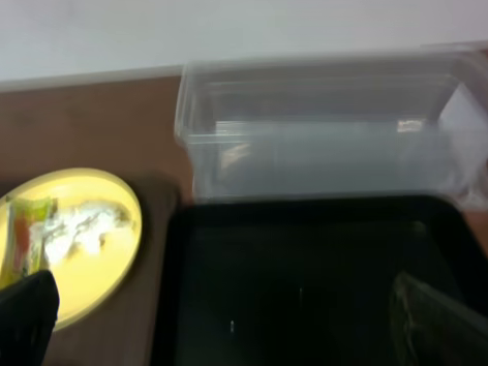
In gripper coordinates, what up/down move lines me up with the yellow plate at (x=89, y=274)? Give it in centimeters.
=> 14.9 centimeters down
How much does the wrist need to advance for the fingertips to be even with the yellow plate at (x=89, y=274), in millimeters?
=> 184 millimeters
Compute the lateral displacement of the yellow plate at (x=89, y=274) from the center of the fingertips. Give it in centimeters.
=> 12.6 centimeters to the left
